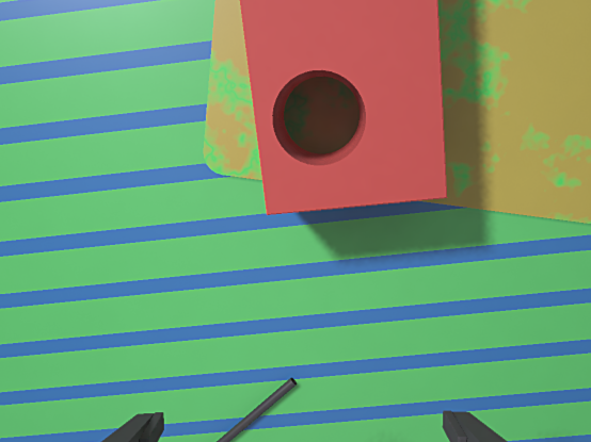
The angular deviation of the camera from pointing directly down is 13 deg.
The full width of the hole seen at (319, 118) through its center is 0.034 metres.
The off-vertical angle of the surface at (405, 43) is 90 deg.
